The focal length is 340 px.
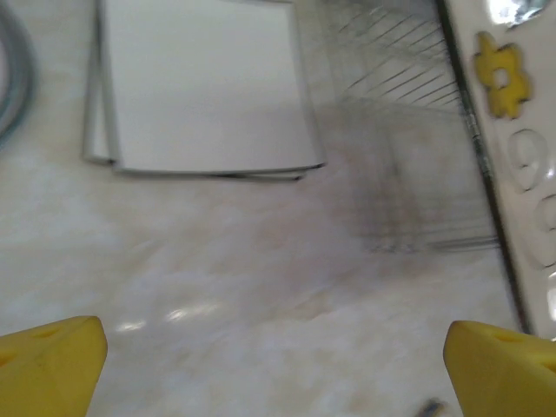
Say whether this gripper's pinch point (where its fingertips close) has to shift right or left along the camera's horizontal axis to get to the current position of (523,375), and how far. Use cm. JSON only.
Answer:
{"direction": "right", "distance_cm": 4.9}

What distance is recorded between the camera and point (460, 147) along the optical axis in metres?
0.56

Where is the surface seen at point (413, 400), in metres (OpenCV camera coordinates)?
(0.169, 0.224, 0.402)

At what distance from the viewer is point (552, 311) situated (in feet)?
0.60

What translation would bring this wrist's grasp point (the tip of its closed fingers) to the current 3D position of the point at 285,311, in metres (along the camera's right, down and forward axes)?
(0.013, 0.071, 0.267)

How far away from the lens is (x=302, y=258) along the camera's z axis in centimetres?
38.4

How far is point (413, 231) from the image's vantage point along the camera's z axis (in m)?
0.47

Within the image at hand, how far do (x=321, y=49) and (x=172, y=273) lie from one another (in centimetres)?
36.1

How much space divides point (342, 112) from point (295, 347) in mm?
303

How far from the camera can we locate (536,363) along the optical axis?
0.223 feet

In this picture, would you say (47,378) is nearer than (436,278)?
Yes

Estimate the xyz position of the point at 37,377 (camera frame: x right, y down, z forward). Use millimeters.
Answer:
(-48, 34, 70)

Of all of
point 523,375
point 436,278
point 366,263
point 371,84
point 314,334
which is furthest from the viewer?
point 371,84

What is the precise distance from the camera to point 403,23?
56.7 centimetres

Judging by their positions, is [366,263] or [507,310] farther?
[507,310]

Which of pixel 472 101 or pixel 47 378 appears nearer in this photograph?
pixel 47 378

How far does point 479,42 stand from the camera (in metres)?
0.18

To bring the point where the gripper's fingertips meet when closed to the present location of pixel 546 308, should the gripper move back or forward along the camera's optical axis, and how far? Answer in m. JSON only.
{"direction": "forward", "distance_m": 0.088}

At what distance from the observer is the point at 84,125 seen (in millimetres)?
318

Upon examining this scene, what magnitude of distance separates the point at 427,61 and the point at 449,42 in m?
0.46

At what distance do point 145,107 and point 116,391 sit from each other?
10.36 inches

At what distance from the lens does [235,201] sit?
1.200ft

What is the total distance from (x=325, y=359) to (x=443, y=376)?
180mm

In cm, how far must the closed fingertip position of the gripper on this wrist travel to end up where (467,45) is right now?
17.9

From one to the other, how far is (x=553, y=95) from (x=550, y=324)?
0.404ft

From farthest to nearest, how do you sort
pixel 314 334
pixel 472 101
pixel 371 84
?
pixel 371 84 → pixel 314 334 → pixel 472 101

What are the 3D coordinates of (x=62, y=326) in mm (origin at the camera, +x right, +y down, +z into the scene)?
(-52, 28, 84)
